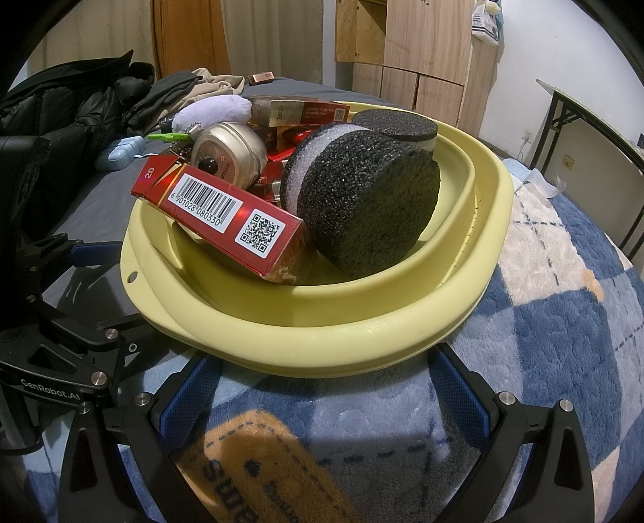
[INFO] depth order pixel column 490, row 117 vs pixel column 186, row 427 - farther: pixel column 490, row 117
[INFO] depth reading for pixel column 356, row 107: 19.6 cm
[INFO] pixel column 137, row 295 camera depth: 8.6 cm
[INFO] camera-nearest of pixel column 431, row 117 and pixel column 152, row 318: pixel column 152, row 318
[INFO] point-to-point distance pixel column 165, row 97–pixel column 490, row 117: 201.4 cm
[INFO] distance between pixel column 152, row 318 and pixel column 431, row 117: 188.2 cm
[INFO] camera-to-pixel column 165, row 97 distance: 29.9 cm
[INFO] pixel column 137, row 295 to pixel column 186, row 427 dist: 6.0 cm
